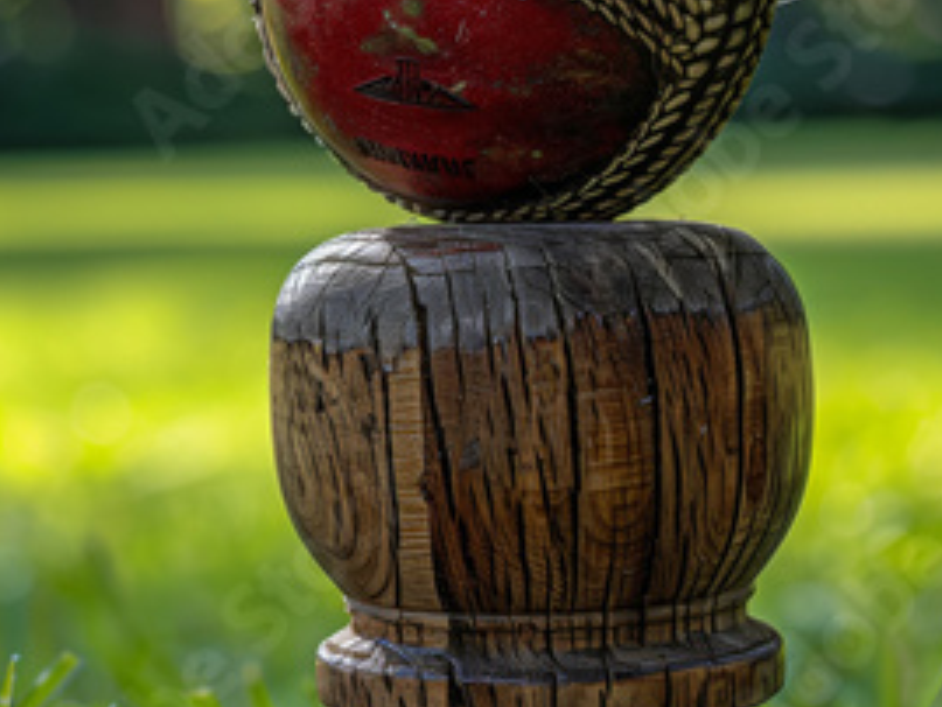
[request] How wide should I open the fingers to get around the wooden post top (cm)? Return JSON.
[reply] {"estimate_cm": 7.2}
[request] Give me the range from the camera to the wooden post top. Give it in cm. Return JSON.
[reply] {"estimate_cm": 40.2}
